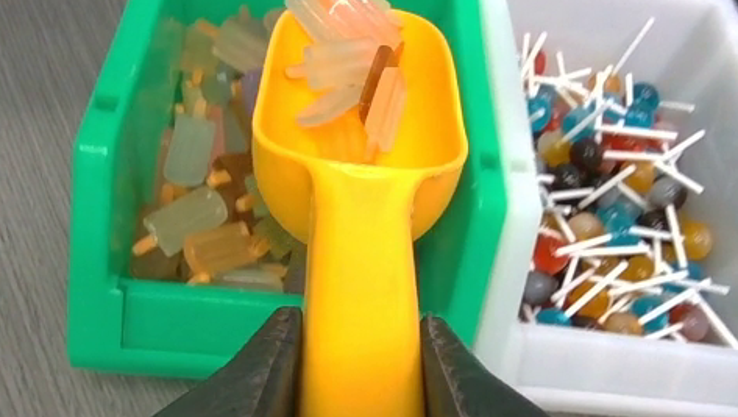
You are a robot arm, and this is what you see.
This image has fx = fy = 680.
<question>Which of these is closer to the viewer: pixel (384, 270) or pixel (149, 116)?</question>
<answer>Pixel (384, 270)</answer>
<question>How distant is pixel (41, 317) from pixel (437, 69)? No need to be exact.</question>
<answer>16 cm</answer>
<question>Seen from the camera, which is farther off, pixel (702, 183) or pixel (437, 69)?</question>
<answer>Pixel (702, 183)</answer>
<question>What's the range from the camera to pixel (208, 166)? No need to be exact.</question>
<answer>24 cm</answer>
<question>Distance of pixel (314, 394) from the lens? No need to be exact.</question>
<answer>11 cm</answer>
<question>Based on this photo, what's the distance between pixel (208, 166) and pixel (702, 183)? No need to be exact.</question>
<answer>20 cm</answer>
<question>I'd like the distance from the camera to pixel (41, 317). No need to be exact.</question>
<answer>23 cm</answer>
